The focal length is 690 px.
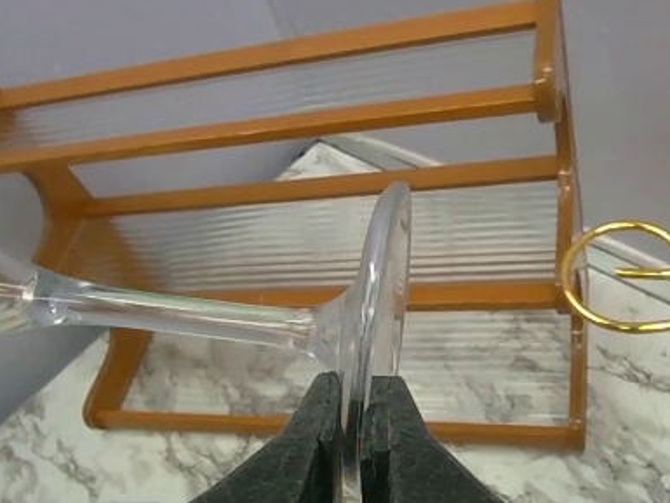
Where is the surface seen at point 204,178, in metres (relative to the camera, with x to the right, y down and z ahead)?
(-0.157, -0.088, 0.859)

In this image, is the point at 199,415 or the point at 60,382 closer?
the point at 199,415

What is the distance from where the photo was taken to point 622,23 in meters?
0.493

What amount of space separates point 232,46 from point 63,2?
0.201 meters

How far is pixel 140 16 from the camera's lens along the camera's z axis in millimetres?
769

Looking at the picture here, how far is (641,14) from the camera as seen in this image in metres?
0.474

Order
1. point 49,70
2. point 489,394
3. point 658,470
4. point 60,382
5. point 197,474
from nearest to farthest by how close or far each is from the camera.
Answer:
1. point 658,470
2. point 489,394
3. point 197,474
4. point 49,70
5. point 60,382

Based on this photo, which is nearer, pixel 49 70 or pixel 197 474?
pixel 197 474

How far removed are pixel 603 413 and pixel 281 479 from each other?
0.528 metres

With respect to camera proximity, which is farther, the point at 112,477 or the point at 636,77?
the point at 112,477

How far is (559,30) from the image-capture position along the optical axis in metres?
0.402

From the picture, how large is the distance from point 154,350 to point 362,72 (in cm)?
43.5

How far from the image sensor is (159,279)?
0.812m

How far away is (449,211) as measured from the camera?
757 millimetres

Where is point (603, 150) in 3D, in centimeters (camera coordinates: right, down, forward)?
(23.6, -8.9, 59.3)

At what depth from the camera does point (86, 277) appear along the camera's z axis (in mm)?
706

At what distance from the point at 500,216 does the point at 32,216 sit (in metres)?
0.504

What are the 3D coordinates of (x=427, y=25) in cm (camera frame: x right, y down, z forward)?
(6.3, -15.2, 46.9)

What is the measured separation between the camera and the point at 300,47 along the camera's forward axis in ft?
1.663

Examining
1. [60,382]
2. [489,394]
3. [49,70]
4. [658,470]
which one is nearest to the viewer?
[658,470]

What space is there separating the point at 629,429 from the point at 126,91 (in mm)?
488

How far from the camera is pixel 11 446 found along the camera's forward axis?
0.762 m

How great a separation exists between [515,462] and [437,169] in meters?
0.252
